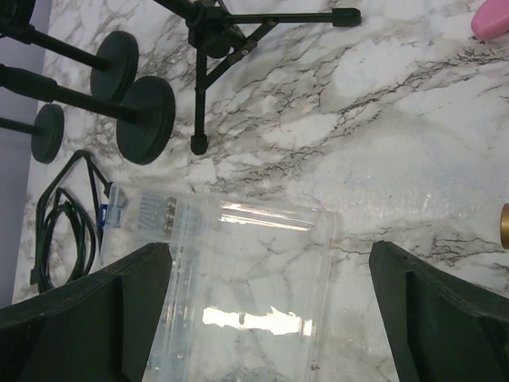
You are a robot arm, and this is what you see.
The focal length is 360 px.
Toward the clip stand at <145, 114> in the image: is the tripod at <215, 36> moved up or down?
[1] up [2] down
2
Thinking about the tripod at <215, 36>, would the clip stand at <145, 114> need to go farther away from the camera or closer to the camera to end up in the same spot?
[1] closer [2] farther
1
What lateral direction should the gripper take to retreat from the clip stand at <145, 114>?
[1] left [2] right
2
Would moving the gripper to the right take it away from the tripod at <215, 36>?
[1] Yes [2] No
1
